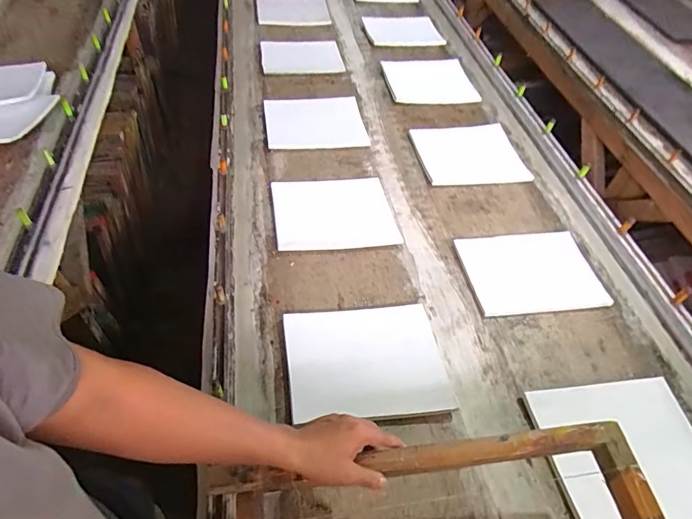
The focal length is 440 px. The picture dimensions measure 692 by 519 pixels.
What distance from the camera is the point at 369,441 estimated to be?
0.560 meters

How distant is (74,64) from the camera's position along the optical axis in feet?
3.703

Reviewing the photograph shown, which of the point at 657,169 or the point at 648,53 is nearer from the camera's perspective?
the point at 657,169

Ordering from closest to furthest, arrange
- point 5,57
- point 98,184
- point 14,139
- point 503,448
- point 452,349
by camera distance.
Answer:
point 503,448
point 452,349
point 14,139
point 5,57
point 98,184

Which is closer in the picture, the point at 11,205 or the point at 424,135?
the point at 11,205

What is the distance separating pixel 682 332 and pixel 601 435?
413mm

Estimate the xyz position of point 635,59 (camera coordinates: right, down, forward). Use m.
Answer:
(1.018, -0.706, 1.610)

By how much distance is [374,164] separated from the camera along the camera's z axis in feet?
3.632

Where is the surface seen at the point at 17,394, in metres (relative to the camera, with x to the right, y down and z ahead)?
(-0.233, 0.096, 0.299)

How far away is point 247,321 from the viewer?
0.798m

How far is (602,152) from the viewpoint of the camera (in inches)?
59.84

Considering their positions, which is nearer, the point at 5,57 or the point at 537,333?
the point at 537,333

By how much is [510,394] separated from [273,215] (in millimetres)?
589

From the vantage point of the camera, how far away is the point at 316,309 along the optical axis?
32.58 inches

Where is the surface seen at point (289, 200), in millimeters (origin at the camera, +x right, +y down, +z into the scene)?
(-133, -135, 1001)

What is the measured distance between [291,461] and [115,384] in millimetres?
222

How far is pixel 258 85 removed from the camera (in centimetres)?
123.2

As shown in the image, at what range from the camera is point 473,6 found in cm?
195.4

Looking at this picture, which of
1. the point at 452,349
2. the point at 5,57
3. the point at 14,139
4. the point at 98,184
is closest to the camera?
the point at 452,349

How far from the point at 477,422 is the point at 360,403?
0.196 metres

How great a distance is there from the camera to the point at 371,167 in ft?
3.611

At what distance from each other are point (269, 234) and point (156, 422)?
0.551 m

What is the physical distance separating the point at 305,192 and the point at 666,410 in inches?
31.14
